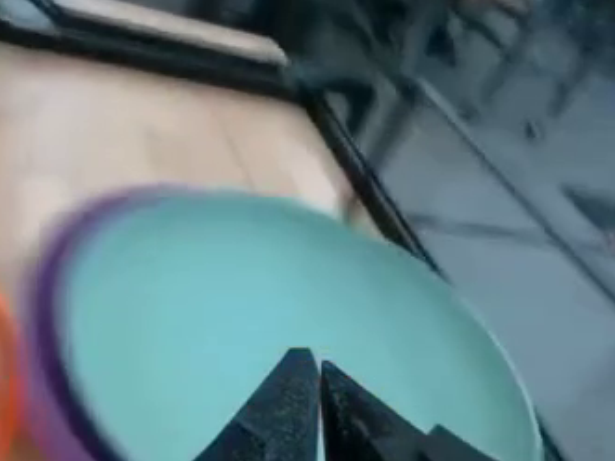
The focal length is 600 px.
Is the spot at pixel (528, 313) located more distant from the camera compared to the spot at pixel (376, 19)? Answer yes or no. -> No
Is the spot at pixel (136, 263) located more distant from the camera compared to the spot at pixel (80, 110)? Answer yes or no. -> No
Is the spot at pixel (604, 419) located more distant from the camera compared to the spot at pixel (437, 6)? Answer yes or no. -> No
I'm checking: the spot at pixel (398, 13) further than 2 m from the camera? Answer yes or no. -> Yes
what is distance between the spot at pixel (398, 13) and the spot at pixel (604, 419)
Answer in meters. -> From the spot at pixel (398, 13) to the spot at pixel (604, 419) it is 2.57 m.
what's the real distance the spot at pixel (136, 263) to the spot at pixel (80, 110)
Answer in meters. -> The distance of the spot at pixel (136, 263) from the spot at pixel (80, 110) is about 0.30 m.
